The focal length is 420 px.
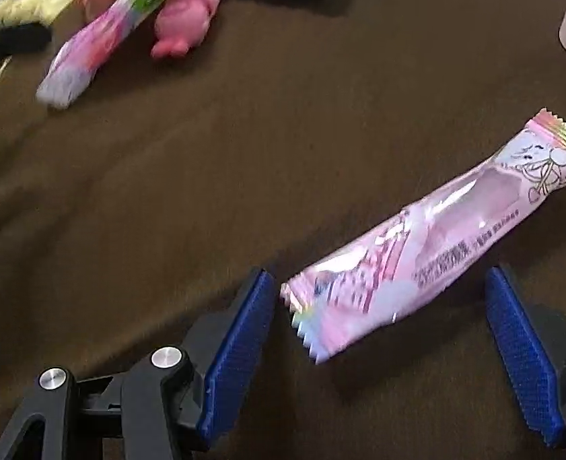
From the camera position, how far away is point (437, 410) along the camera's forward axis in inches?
4.05

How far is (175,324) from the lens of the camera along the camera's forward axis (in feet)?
0.439

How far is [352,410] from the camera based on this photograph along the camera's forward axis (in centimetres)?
10.9

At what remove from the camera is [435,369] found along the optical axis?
10.9 cm

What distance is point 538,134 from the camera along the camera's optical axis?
0.118 m

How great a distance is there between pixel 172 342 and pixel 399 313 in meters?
0.073

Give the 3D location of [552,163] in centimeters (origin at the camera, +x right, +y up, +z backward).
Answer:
(8.4, 1.9, -11.0)

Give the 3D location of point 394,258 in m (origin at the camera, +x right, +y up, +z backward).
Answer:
(0.029, -0.008, -0.108)

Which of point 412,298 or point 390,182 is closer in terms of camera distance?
point 412,298

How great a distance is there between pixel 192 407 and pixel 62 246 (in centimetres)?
11.7

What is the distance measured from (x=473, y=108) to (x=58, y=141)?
0.673ft

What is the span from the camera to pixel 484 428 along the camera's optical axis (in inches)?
3.79

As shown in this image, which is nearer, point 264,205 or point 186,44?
point 264,205

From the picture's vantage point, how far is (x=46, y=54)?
0.831 ft

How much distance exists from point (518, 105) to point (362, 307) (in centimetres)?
11.5

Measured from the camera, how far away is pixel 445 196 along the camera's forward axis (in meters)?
0.114

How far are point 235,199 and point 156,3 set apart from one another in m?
0.129

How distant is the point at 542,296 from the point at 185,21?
8.11 inches

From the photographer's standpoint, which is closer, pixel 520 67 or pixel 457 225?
pixel 457 225

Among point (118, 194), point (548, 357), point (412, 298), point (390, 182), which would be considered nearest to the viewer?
point (548, 357)

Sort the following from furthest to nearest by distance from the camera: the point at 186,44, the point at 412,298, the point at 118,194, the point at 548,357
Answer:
the point at 186,44
the point at 118,194
the point at 412,298
the point at 548,357

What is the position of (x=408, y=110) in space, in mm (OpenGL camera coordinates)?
(51, 49, -161)

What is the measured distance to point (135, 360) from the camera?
0.425 feet
